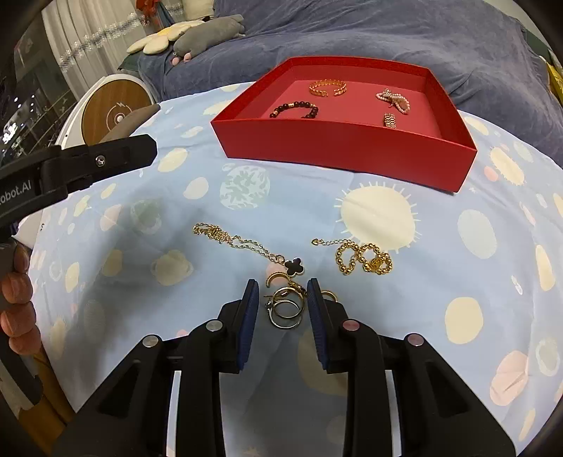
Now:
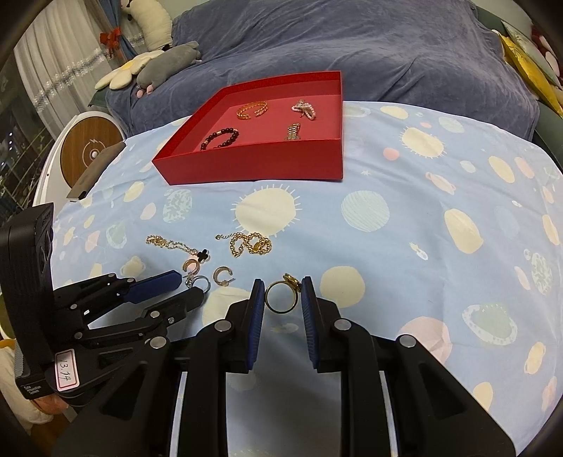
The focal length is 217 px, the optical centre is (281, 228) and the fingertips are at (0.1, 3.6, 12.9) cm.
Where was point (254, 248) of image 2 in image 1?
[371, 264]
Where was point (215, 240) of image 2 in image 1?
[310, 246]
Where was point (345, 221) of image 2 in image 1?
[463, 244]
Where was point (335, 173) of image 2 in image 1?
[453, 184]
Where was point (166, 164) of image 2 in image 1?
[228, 129]
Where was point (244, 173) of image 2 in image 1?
[336, 159]
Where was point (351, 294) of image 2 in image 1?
[470, 330]
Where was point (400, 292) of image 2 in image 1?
[505, 326]
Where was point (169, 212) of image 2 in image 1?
[229, 194]
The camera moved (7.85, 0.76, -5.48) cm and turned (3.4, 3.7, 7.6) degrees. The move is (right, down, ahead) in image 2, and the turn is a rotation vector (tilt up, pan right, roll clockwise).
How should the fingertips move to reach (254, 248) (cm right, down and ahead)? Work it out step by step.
In image 1: (371, 264)
Lens distortion: small
With the camera's turn undone = (371, 264) rotated by (-3.4, -3.7, -7.6) degrees = (361, 265)
Disparity in x = 361 − 254 = 107 px
Pixels from centre = 361 − 281 = 80 px
Depth = (focal length × move right − pixels from centre × move ahead) / disparity = (217 × 7.85 − 80 × (-5.48)) / 107 = (1703.45 − (-438.4)) / 107 = 2141.85 / 107 = 20.0 cm
Right of the camera = (x − centre x) × depth / focal length = (254 − 281) × 20.0 / 217 = -2.5 cm
Down from the camera = (y − centre y) × depth / focal length = (248 − 228) × 20.0 / 217 = 1.8 cm
Offset = (right, down, depth) − fingertips = (-2.5, 1.8, 20.0) − (0.1, 3.6, 12.9) = (-2.6, -1.8, 7.1) cm
Between the fingers? no
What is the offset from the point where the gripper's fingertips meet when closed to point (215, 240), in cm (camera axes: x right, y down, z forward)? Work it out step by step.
In image 1: (310, 246)
Lens distortion: small
With the camera's turn undone = (310, 246) rotated by (-3.4, -3.7, -7.6) degrees = (299, 256)
Disparity in x = 299 − 215 = 84 px
Pixels from centre = 299 − 281 = 18 px
Depth = (focal length × move right − pixels from centre × move ahead) / disparity = (217 × 7.85 − 18 × (-5.48)) / 84 = (1703.45 − (-98.64)) / 84 = 1802.09 / 84 = 21.5 cm
Right of the camera ≈ -6.8 cm
Down from the camera ≈ 1.3 cm
Offset = (right, down, depth) − fingertips = (-6.8, 1.3, 21.5) − (0.1, 3.6, 12.9) = (-6.9, -2.3, 8.6) cm
Between the fingers? no
